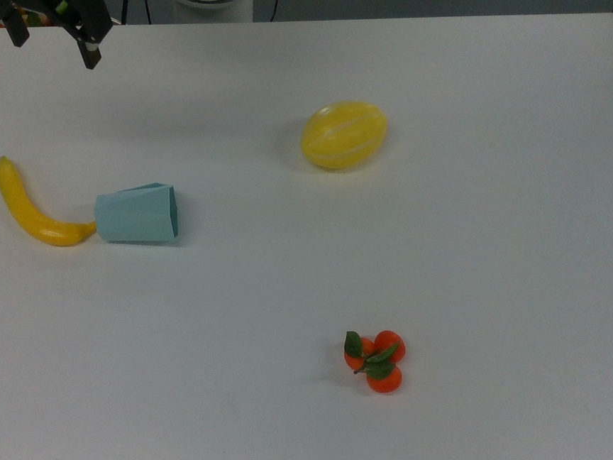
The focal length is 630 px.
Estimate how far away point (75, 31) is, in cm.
63.2
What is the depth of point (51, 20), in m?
0.625
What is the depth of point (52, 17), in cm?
62.0
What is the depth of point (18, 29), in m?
0.689
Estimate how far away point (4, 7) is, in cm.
64.0
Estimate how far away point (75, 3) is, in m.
0.597
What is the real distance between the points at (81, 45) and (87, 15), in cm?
4.9
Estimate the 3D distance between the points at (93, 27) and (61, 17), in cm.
3.5
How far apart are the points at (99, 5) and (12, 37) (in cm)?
13.4
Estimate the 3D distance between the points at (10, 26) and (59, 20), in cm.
9.0
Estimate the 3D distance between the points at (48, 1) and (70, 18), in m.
0.026
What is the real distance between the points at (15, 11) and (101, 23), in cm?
11.4
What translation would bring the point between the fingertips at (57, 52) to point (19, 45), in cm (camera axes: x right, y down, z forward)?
-4.4, -1.0, 0.4
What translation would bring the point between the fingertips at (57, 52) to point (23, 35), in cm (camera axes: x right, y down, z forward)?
-3.9, -2.1, 0.5
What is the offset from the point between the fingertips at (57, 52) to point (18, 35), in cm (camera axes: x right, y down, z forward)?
-4.2, -1.7, -0.4
